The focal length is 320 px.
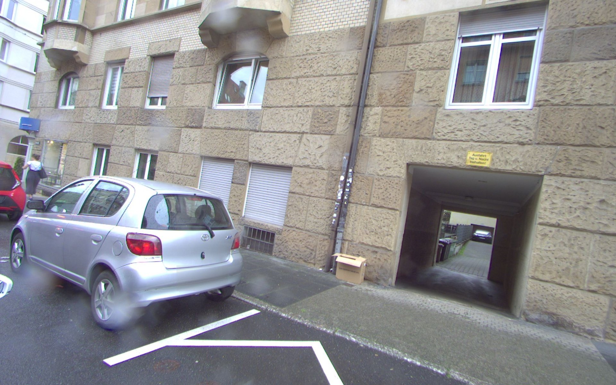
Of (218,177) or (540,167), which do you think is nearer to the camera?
(540,167)

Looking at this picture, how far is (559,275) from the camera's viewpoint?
16.0ft

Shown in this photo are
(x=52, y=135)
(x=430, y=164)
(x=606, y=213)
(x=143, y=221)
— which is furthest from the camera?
(x=52, y=135)

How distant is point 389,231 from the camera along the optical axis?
6237mm

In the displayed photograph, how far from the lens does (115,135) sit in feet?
38.4

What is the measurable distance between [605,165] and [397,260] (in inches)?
142

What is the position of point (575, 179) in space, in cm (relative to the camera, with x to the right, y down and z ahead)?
(410, -32, 488)

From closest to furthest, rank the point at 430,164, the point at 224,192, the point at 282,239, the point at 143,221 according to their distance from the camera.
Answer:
the point at 143,221, the point at 430,164, the point at 282,239, the point at 224,192

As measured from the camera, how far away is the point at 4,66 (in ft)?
83.9

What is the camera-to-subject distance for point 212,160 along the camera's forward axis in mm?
9155

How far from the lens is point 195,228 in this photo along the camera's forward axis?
141 inches

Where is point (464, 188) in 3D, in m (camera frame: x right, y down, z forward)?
(4.14, -0.33, 8.49)

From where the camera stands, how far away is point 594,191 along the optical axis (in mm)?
4757

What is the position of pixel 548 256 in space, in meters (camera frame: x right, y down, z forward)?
(3.75, 0.84, 4.96)

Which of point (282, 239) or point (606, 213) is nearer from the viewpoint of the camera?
point (606, 213)

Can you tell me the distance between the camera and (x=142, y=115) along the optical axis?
35.5 ft

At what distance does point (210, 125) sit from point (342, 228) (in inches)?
199

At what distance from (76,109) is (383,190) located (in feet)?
45.2

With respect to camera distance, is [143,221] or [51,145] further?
[51,145]

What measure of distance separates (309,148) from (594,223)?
521 centimetres

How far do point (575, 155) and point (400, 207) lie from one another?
9.11 ft

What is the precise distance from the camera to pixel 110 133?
1179 centimetres

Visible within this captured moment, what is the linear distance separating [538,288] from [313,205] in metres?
4.30
